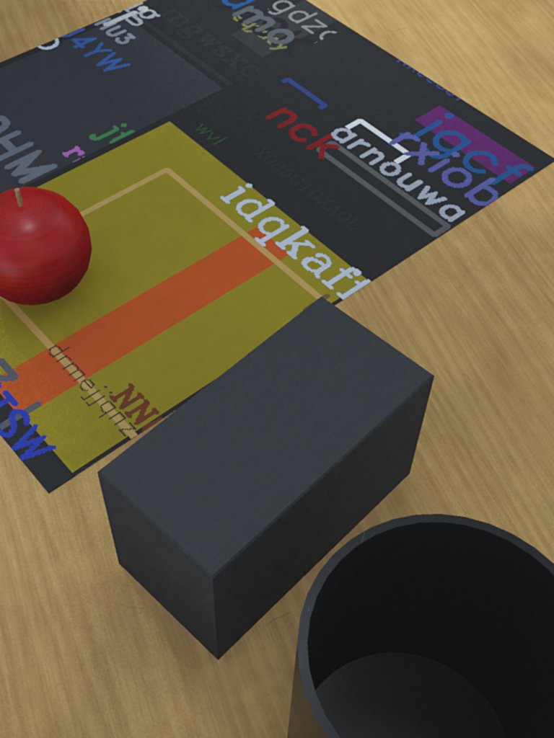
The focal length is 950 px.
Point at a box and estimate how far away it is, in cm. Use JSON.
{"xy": [265, 471], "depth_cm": 36.1}
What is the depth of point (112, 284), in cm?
52.4
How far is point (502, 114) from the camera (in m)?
0.627
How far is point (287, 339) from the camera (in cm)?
40.2
